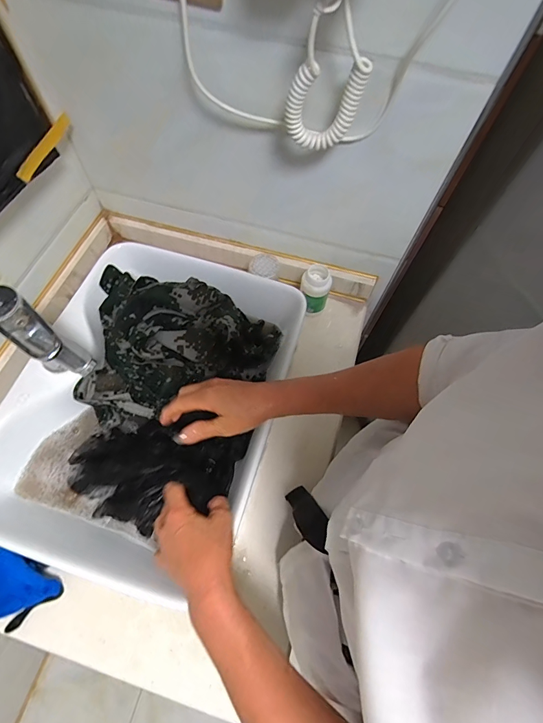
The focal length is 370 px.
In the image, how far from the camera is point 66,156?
0.629m

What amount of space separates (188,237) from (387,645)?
0.709 m

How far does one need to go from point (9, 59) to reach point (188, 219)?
0.333m

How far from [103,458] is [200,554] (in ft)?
0.696

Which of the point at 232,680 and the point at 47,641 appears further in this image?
the point at 47,641

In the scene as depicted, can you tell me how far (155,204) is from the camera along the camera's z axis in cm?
70.0

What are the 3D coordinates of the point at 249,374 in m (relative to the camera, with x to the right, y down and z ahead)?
(-0.035, 0.019, 0.590)

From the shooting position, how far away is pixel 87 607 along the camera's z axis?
542mm

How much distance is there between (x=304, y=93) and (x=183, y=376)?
0.404 metres

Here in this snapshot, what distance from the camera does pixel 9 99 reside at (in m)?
0.453

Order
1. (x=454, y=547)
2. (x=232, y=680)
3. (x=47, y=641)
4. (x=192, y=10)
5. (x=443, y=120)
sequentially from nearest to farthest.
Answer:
1. (x=454, y=547)
2. (x=232, y=680)
3. (x=192, y=10)
4. (x=443, y=120)
5. (x=47, y=641)

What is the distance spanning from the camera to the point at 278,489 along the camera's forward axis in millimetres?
648

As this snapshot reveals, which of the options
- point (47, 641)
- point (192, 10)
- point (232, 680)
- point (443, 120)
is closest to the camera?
point (232, 680)

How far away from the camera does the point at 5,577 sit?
52.8 centimetres

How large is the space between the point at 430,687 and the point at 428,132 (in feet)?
1.774

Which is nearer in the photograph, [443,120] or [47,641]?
[443,120]

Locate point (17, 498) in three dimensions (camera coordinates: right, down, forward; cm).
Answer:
(-35.6, 19.2, 53.5)

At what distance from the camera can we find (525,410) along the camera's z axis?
243 mm

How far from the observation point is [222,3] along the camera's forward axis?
387 mm

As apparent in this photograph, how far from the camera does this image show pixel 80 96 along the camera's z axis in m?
0.529

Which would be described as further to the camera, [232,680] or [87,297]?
[87,297]

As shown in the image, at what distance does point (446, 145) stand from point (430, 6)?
0.508ft

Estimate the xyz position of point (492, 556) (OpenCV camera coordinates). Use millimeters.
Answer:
(116, 102, 199)
